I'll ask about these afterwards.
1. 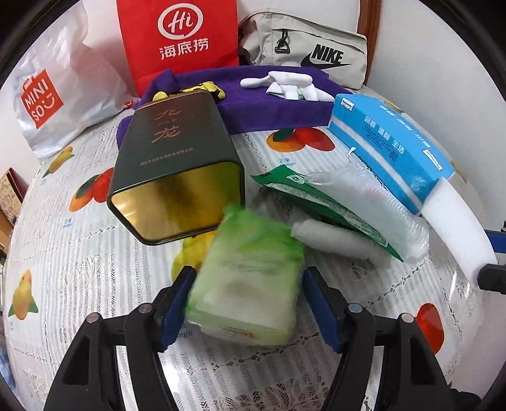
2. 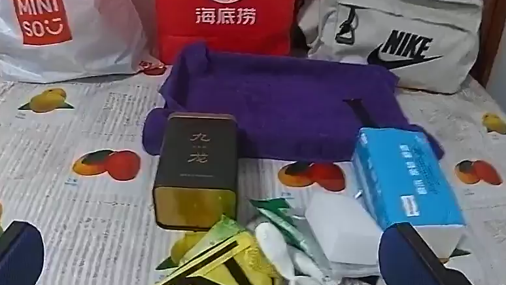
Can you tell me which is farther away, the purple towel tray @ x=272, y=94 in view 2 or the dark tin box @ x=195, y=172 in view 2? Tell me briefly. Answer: The purple towel tray, it's more distant.
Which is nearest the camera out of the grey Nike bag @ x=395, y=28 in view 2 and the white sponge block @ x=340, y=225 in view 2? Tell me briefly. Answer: It looks like the white sponge block is nearer.
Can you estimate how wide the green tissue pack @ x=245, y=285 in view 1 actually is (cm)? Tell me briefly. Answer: About 5 cm.
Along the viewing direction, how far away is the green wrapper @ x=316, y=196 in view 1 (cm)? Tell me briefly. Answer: 13 cm or so.
